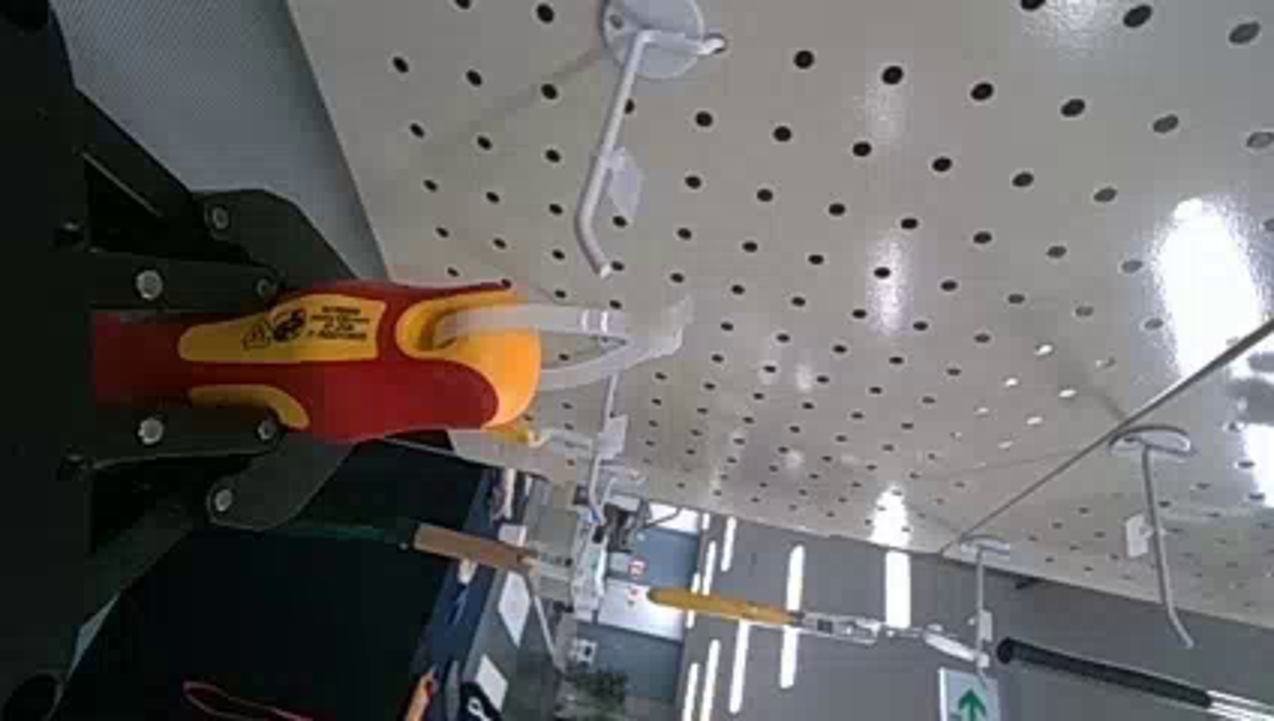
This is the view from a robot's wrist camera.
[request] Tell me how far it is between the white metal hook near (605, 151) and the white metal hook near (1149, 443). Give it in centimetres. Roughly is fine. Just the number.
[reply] 33
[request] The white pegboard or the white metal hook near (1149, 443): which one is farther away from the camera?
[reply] white metal hook
